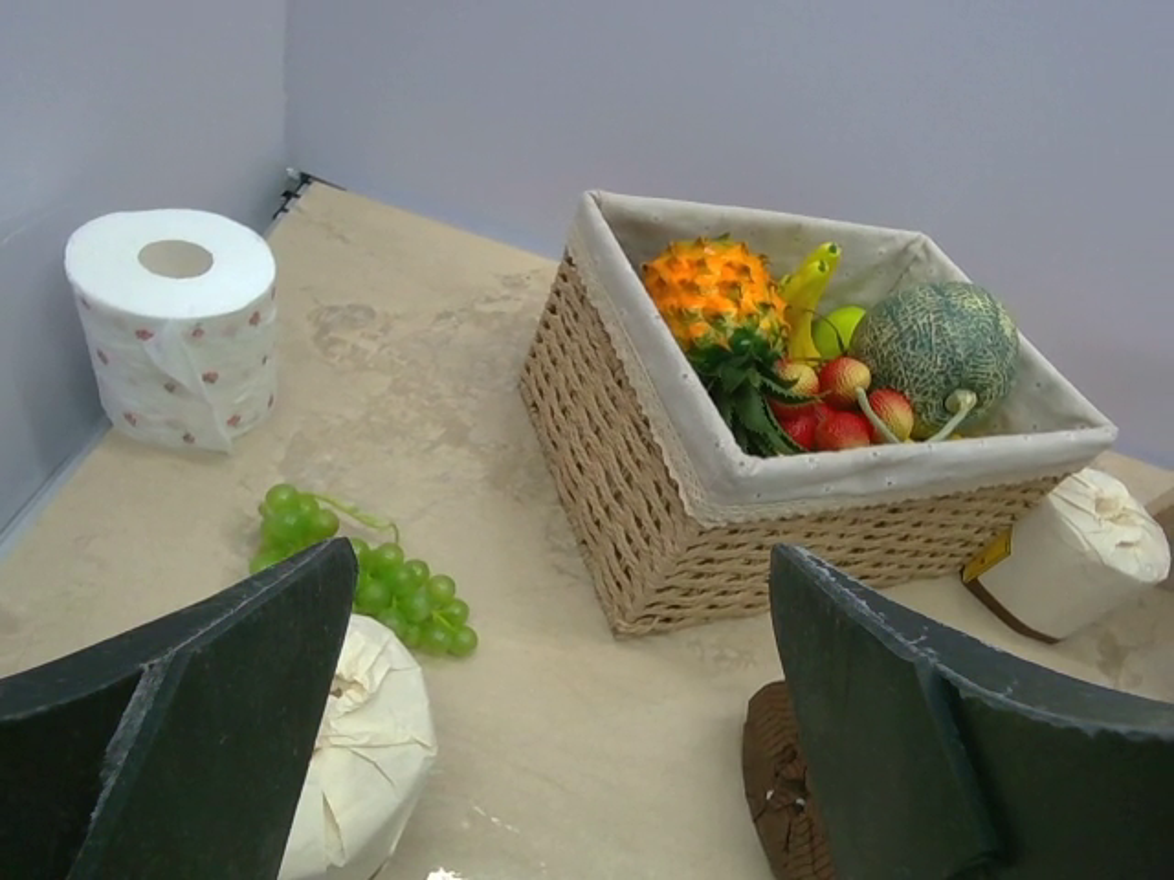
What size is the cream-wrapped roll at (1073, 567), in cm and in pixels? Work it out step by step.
True span ≈ 13.8 cm
Edge pixels: (1014, 624), (1140, 504)
Apparent span = √((1140 - 1014)² + (624 - 504)²) = 174 px
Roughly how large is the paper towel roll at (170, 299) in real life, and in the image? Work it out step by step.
True span ≈ 15.0 cm
Edge pixels: (170, 209), (170, 446)
Apparent span = 446 - 209 = 237 px
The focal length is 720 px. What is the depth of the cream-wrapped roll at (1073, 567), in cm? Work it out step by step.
Distance from the camera = focal length · true span / apparent span = 720 · 13.8 / 174 = 57.1 cm
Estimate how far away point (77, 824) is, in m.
0.069
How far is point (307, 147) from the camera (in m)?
0.714
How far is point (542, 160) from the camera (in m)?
0.703
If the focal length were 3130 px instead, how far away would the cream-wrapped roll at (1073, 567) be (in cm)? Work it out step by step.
Distance from the camera = focal length · true span / apparent span = 3130 · 13.8 / 174 = 248.2 cm
